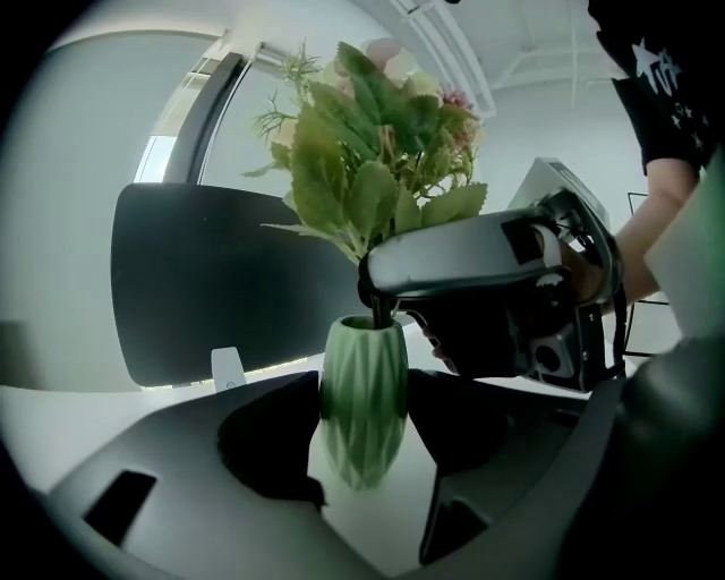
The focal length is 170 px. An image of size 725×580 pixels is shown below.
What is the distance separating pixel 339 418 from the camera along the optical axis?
0.232 feet

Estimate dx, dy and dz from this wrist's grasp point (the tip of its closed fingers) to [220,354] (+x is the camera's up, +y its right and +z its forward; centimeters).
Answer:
(-2.4, -17.9, 5.5)

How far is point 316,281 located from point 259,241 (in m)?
0.10

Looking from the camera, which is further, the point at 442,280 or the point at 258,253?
the point at 258,253

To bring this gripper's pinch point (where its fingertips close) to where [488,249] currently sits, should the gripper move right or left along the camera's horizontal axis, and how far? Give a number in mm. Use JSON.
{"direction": "right", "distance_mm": 42}

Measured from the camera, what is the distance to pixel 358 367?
0.233 ft

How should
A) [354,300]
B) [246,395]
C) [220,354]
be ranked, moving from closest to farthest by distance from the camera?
[246,395]
[220,354]
[354,300]

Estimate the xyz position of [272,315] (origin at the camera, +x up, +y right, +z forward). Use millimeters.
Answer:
(-34, -118, 209)

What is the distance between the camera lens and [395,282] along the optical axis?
0.07 metres

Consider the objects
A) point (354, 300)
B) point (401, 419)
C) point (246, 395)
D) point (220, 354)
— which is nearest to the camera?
point (246, 395)

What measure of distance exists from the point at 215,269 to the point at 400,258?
20.2 cm

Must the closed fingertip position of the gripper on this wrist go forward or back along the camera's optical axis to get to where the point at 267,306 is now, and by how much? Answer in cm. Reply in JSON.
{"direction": "forward", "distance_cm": 9.5}

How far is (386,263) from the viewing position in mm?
70

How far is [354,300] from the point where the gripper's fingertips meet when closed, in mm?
196

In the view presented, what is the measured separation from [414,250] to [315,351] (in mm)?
244

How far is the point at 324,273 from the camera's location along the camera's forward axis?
0.26m

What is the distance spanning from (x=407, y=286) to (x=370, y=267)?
0.71 inches

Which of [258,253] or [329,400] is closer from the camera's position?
[329,400]

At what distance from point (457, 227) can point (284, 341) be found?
24.0cm

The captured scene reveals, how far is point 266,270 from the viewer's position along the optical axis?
0.20 metres

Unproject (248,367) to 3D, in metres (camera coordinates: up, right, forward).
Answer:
(-0.104, -0.150, 0.191)

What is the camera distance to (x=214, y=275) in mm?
158

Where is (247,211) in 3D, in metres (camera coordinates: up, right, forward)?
(0.095, -0.138, 0.173)

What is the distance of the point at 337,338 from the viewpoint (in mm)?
78

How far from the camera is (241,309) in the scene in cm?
18.2
